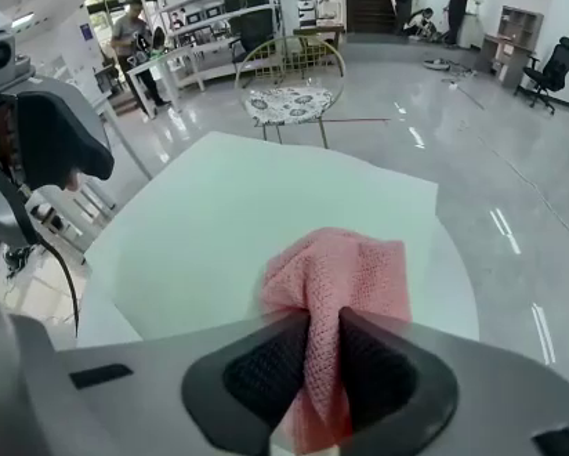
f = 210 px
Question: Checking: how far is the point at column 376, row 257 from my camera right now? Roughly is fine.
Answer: Around 11 cm.

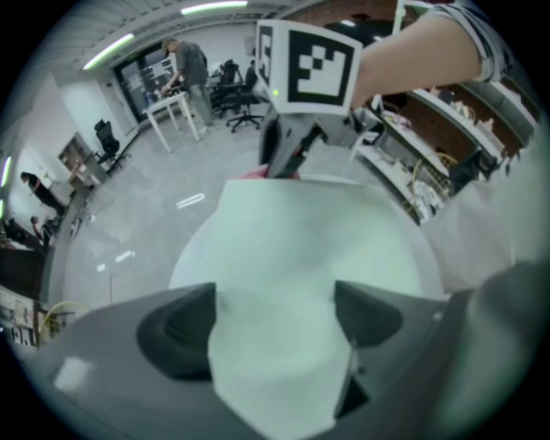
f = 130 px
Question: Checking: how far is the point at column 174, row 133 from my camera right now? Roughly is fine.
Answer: Around 187 cm.

